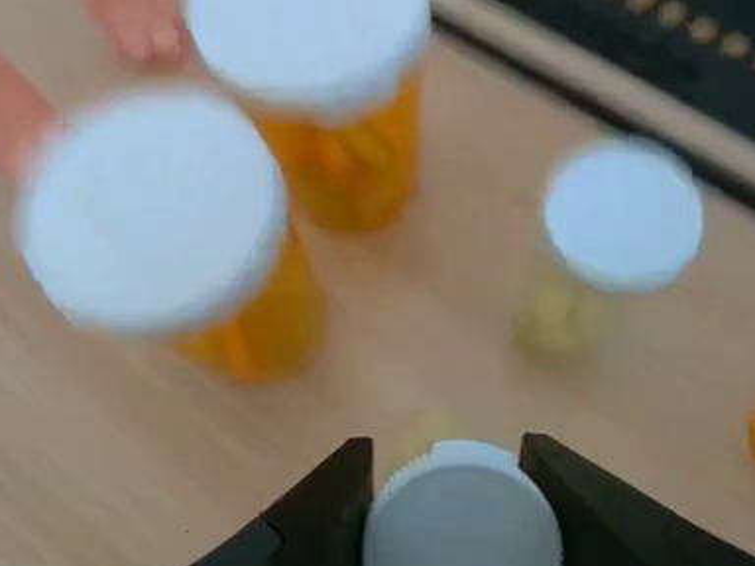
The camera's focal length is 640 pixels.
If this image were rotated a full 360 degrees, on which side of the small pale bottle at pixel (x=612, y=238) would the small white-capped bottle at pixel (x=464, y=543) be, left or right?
Left.

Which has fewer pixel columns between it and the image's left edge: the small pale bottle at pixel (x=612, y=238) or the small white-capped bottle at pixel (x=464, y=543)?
The small white-capped bottle.

